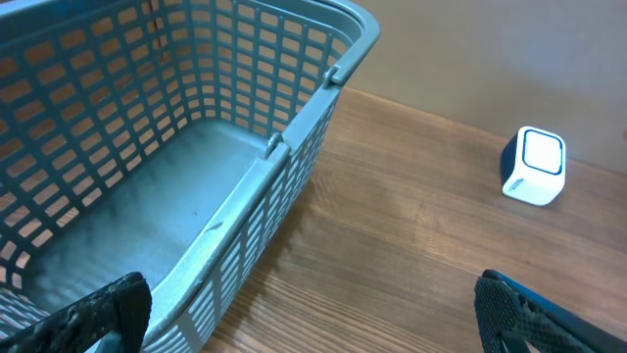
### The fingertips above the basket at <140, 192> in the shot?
No.

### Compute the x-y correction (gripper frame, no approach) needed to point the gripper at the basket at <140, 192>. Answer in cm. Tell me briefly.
You'd move 25.6 cm left and 15.3 cm down.

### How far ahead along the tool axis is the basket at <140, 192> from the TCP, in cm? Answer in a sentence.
The remaining forward travel before the fingers are even with the basket at <140, 192> is 33.6 cm.

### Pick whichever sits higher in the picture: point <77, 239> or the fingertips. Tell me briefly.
In the picture, point <77, 239> appears higher than the fingertips.

